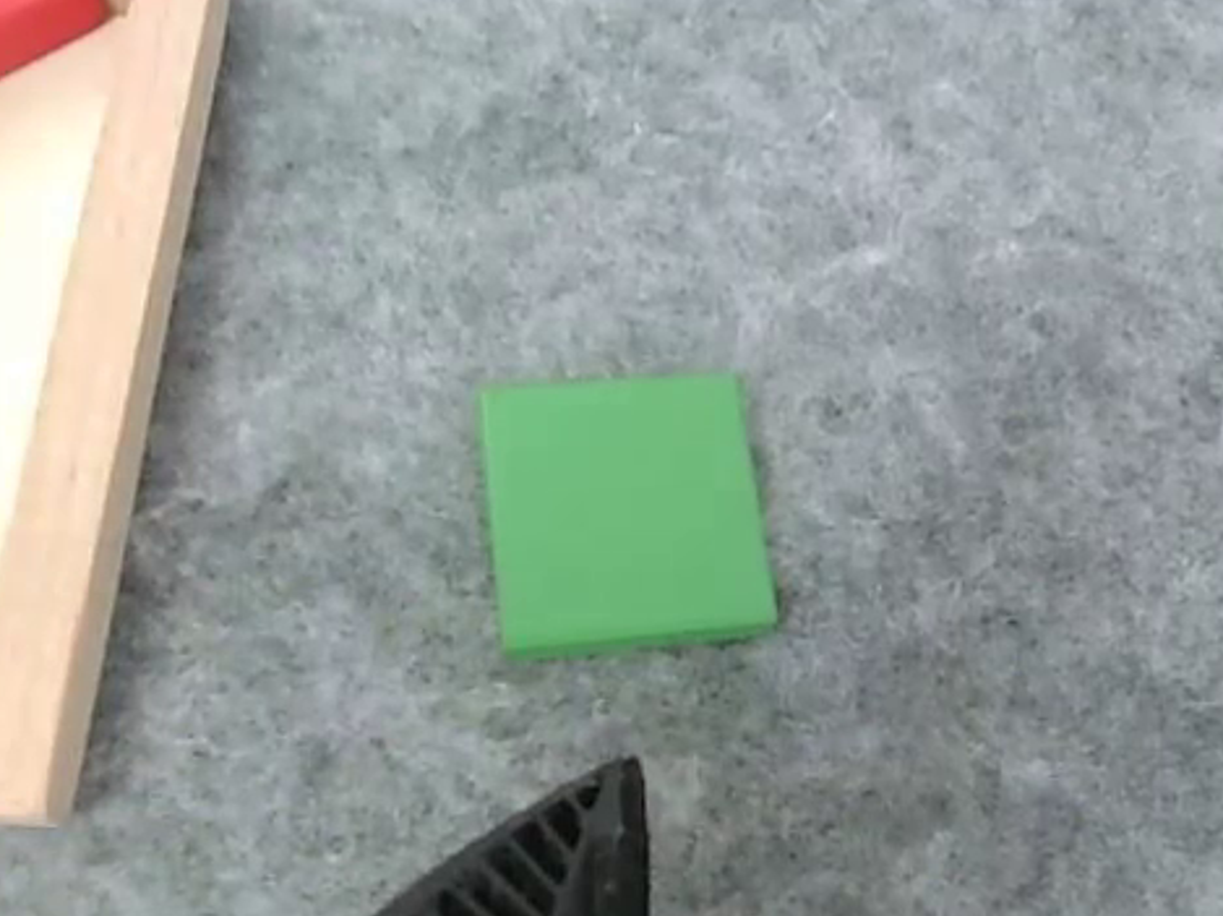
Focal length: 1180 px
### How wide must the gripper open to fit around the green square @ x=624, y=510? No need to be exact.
About 4 centimeters across.

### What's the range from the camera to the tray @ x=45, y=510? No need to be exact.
The tray @ x=45, y=510 sits about 14 centimeters away.

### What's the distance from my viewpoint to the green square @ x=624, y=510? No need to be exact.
Somewhere near 16 centimeters.

